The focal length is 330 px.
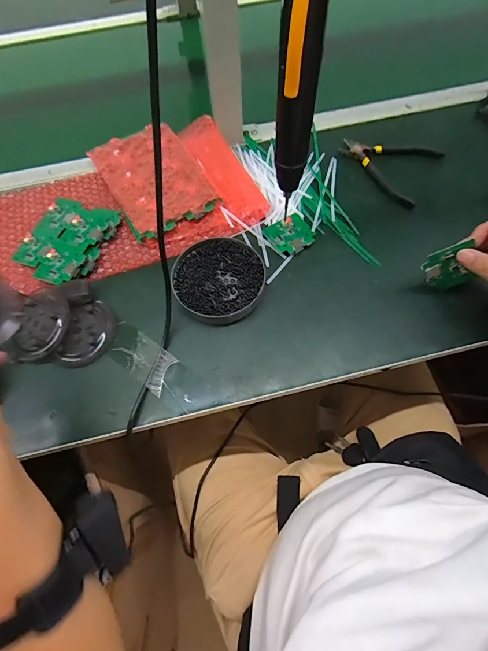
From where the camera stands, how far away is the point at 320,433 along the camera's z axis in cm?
99.9

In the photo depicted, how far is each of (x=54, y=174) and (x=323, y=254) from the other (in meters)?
0.436

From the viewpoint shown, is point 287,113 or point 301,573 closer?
point 287,113

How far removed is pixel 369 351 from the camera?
376 millimetres

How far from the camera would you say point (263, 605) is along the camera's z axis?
0.356 metres

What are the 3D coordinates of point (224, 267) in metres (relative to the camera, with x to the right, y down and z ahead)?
(-0.025, -0.072, 0.413)

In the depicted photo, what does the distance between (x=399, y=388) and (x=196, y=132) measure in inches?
20.43

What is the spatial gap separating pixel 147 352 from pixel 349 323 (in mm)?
242

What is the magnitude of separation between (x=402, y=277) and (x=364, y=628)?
1.140 ft

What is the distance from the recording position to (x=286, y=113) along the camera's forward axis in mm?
293

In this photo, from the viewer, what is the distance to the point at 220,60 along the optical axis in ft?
1.427

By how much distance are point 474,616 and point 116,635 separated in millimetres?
279

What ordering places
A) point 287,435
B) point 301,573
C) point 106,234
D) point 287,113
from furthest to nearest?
1. point 287,435
2. point 106,234
3. point 301,573
4. point 287,113

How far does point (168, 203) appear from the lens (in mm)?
447

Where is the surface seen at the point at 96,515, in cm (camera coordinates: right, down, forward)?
(-12.9, 16.7, 28.9)

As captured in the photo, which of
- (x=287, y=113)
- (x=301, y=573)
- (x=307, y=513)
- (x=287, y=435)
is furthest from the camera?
(x=287, y=435)

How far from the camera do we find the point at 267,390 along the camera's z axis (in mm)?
358

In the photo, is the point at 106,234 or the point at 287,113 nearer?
the point at 287,113

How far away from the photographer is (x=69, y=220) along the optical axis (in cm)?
46.0

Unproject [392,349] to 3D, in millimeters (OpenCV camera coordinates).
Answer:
(170, 27, 375)

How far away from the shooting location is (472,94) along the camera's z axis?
56.3cm

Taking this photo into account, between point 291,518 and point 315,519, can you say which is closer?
point 315,519

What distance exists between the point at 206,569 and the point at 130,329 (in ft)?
1.138
